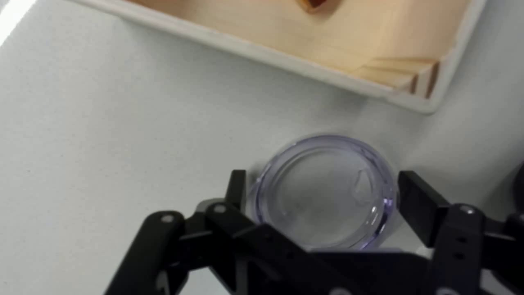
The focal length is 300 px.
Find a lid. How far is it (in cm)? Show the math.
Pixel: (322, 195)
Endpoints: (270, 160), (385, 223)
Size in the image = √((385 - 270)² + (223 - 160)²) = 131 px
Physical size ≈ 7.7 cm
Depth = focal length · physical size / size in the image = 300 · 7.7 / 131 = 17.6 cm
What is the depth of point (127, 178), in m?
0.168
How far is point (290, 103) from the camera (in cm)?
15.8
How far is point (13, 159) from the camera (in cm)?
16.3
